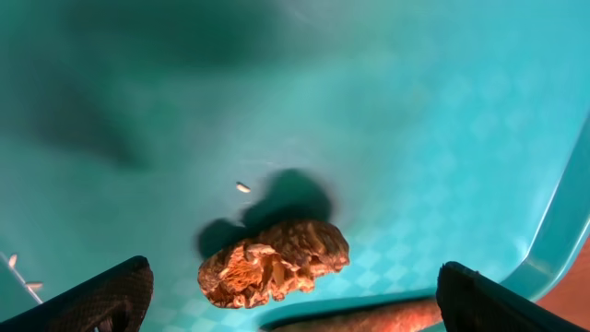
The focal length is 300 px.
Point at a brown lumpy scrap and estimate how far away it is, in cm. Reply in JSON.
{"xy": [271, 266], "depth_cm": 13.0}
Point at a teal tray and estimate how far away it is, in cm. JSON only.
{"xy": [390, 110], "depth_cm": 12.3}
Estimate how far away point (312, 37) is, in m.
0.104
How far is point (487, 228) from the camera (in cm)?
17.1
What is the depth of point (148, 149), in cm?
11.3
